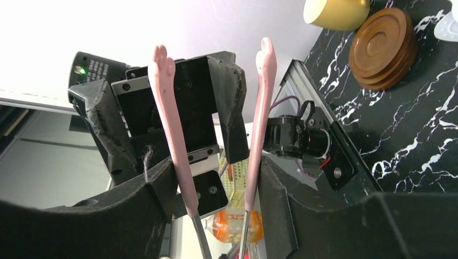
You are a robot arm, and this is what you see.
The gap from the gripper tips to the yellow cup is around 42.0 centimeters.
